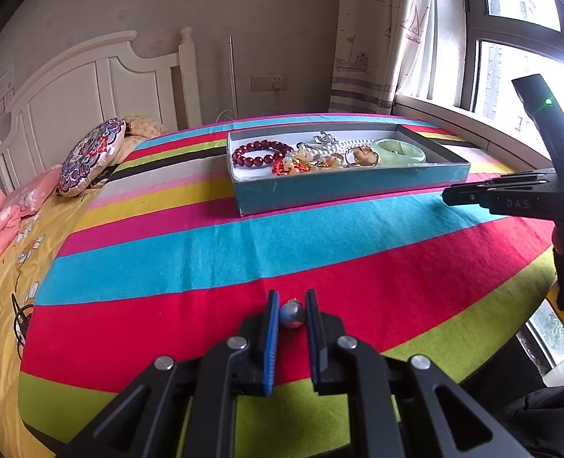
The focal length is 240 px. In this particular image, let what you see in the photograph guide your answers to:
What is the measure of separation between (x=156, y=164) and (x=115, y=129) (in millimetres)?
615

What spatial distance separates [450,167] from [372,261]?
177mm

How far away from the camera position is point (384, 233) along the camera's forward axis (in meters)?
0.18

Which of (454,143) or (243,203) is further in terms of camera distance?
(454,143)

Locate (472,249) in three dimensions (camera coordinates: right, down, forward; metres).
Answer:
(0.164, 0.016, 0.158)

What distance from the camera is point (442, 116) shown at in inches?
21.16

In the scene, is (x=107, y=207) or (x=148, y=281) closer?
(x=148, y=281)

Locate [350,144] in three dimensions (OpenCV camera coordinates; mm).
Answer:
(102, -129, 335)

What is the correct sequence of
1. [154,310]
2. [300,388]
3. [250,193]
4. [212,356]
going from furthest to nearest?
[250,193] → [154,310] → [300,388] → [212,356]

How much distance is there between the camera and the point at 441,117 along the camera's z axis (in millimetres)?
545

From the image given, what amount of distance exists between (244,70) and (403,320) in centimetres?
122.2

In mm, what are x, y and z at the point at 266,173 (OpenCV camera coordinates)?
(-18, -63, 267)

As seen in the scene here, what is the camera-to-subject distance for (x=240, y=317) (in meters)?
0.13

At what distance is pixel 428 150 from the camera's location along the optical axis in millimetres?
306

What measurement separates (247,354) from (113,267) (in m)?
0.16

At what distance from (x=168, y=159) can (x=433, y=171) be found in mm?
379

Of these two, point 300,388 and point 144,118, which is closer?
point 300,388

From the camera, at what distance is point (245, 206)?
198mm

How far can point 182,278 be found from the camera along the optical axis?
15.2cm

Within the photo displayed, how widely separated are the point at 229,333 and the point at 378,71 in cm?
100.9

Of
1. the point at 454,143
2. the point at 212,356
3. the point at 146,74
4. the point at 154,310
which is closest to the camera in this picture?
the point at 212,356

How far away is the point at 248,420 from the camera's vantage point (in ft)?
0.27

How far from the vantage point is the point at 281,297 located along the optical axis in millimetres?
138
